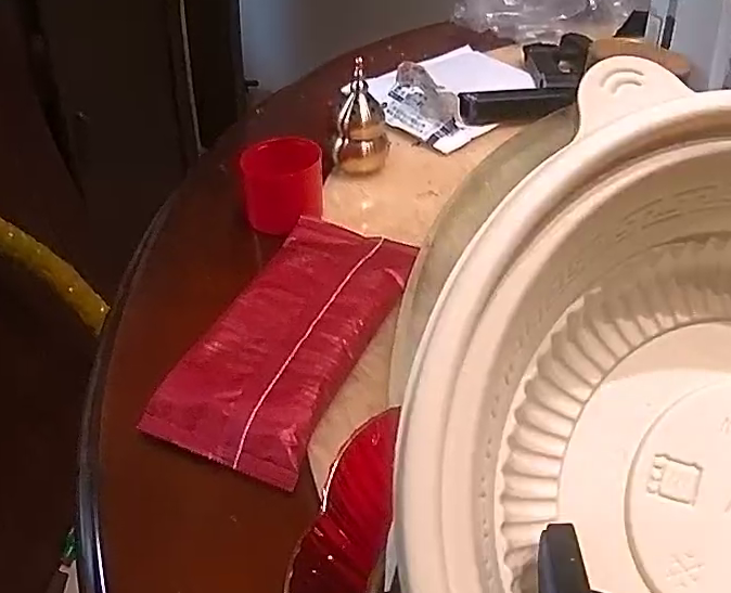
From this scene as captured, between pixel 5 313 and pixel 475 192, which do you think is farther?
pixel 5 313

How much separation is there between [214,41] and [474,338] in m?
1.658

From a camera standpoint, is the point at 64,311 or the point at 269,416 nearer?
the point at 269,416

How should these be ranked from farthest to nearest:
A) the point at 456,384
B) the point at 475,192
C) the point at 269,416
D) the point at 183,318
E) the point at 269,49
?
1. the point at 269,49
2. the point at 475,192
3. the point at 183,318
4. the point at 269,416
5. the point at 456,384

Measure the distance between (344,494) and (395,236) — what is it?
0.796 feet

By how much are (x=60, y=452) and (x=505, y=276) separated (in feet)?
3.765

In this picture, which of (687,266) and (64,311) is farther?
(64,311)

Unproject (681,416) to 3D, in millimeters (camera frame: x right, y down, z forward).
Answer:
(65, 24, 125)

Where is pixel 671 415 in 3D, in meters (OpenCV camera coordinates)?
(0.063, 0.024, 0.125)

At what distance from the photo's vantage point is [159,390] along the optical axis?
0.304 metres

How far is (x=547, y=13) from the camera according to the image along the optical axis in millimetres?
645

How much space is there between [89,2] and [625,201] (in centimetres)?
123.7

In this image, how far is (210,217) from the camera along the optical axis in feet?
1.431

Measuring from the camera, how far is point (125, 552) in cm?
25.7

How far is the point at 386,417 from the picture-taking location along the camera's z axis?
21.0cm

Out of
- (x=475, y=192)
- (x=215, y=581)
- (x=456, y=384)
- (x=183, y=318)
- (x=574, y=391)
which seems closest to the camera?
(x=456, y=384)

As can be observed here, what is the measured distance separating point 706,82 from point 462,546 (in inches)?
14.81

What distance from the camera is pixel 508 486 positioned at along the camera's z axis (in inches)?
4.41

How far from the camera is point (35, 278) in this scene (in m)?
0.952

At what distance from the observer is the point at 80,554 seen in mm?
261

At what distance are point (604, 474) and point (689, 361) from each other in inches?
1.24

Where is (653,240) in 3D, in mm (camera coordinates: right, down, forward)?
(56, -12, 121)

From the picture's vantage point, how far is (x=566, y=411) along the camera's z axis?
0.402 ft
